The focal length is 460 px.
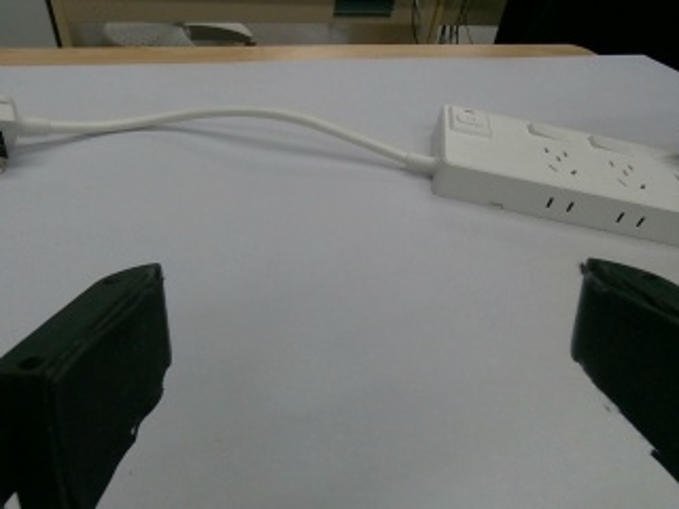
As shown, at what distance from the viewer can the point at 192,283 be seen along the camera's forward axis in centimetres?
21.2

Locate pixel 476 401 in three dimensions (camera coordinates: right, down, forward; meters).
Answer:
(0.055, 0.060, 0.188)

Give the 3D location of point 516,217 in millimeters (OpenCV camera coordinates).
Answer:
(110, -23, 292)

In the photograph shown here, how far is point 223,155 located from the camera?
29.5 cm

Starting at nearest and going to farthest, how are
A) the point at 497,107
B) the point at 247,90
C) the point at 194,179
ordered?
the point at 194,179, the point at 247,90, the point at 497,107

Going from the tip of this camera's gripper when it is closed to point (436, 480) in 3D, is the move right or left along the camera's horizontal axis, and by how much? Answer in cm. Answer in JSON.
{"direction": "right", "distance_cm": 2.8}

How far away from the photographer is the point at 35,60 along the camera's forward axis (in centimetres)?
39.2

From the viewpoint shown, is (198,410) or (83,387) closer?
(83,387)

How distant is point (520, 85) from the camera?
0.47 meters

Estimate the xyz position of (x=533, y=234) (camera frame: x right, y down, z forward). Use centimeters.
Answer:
(11.6, -1.2, 28.0)

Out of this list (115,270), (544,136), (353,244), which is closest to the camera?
(115,270)

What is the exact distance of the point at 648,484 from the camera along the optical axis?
173 mm

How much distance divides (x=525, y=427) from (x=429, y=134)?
0.779 ft

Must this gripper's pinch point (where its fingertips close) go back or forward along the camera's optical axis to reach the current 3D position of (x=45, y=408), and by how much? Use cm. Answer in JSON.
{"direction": "back", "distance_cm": 5.7}

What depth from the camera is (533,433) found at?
18.1cm

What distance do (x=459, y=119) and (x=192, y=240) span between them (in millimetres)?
201

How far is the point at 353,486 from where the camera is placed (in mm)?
156

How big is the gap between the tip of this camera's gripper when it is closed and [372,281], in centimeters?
11.7

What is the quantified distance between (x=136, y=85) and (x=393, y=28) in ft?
4.75

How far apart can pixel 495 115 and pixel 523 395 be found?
0.22 m

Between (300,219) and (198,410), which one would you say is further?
(300,219)

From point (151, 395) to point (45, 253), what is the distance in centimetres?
16.8

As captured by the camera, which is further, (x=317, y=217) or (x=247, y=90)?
(x=247, y=90)

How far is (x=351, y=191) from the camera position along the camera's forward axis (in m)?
0.29

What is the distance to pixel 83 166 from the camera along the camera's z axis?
0.27 meters

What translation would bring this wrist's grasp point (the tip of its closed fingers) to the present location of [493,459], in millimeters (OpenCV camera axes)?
(51, 68, 57)

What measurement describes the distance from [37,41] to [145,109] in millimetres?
1159
